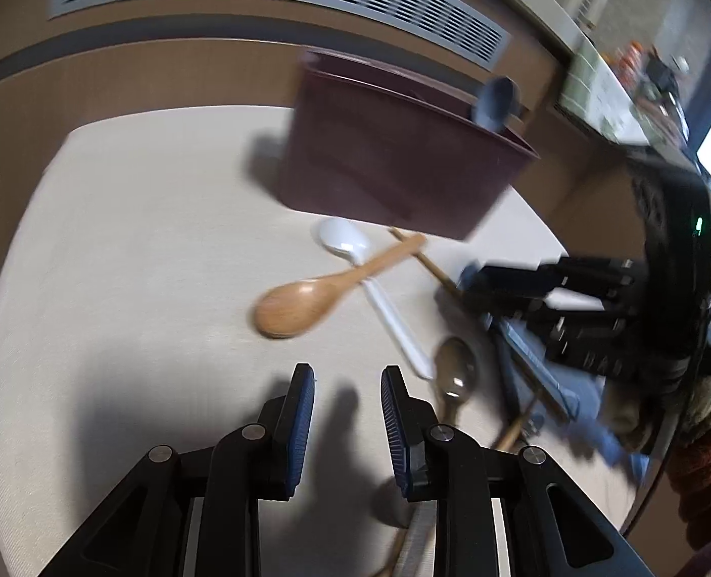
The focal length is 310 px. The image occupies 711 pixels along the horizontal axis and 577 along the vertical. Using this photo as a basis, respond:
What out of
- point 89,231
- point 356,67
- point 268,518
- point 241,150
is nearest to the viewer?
point 268,518

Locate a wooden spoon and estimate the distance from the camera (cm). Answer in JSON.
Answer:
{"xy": [324, 289], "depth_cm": 17.0}

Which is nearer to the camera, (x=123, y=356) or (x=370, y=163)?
(x=123, y=356)

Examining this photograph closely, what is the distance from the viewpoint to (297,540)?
0.10 metres

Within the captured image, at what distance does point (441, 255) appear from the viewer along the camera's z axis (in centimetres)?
24.6

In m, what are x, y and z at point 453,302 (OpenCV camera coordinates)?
(0.071, 0.010, 0.217)

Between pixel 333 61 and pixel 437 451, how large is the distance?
0.25 meters

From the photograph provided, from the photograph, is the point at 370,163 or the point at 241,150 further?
the point at 241,150

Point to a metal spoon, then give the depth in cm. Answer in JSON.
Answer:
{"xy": [456, 370], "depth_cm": 17.4}

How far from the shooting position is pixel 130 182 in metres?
0.18

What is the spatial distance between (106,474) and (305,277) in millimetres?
155

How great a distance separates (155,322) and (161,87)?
0.922 ft

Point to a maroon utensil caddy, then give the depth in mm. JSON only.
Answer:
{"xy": [395, 168], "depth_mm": 199}

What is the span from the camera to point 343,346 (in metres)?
0.17

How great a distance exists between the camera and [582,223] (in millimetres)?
727

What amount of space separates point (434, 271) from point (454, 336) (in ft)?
0.18

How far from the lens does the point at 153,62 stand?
20.9cm

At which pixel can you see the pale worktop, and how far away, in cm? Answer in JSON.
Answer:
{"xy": [117, 264], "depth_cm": 14.4}

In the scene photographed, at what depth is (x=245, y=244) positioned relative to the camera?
0.610 ft

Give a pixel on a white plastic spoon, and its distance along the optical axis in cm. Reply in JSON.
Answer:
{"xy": [375, 294], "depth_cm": 19.5}

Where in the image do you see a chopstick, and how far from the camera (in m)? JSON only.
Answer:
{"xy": [425, 261], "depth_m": 0.230}

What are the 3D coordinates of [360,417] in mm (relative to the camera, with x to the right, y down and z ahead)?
(3, 64, 144)

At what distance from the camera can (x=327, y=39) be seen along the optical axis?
0.902ft
